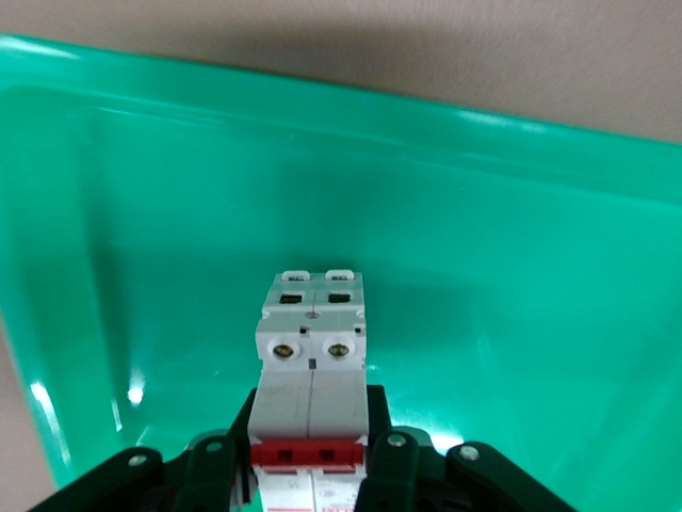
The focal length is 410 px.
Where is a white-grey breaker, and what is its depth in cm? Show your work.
Location: (311, 341)
Endpoints: (257, 390), (366, 390)
Apparent size = 366 − 257 = 109 px
Real size ≈ 3.5 cm
Depth = focal length × real size / apparent size = 410 × 3.5 / 109 = 13.2 cm
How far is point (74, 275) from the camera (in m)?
0.189
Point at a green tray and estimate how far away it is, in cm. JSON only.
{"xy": [502, 267], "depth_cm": 17.5}
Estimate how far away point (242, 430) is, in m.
0.126
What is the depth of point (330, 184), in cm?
16.6
